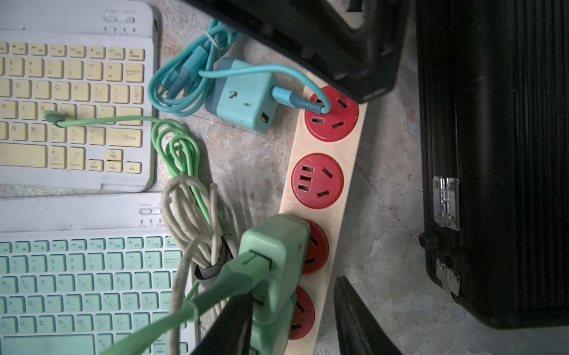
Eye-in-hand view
**Question:** Which way, right or left in the image, would the beige power strip be shoved if the teal charger block located at column 240, row 100 were pushed straight into it? Format: JSON
**Answer:** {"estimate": "right"}

**Question:** When the wrist drifts right in the image from above the beige power strip, is it going away from or toward the teal charger block located at column 240, row 100? Format: JSON
**Answer:** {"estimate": "away from"}

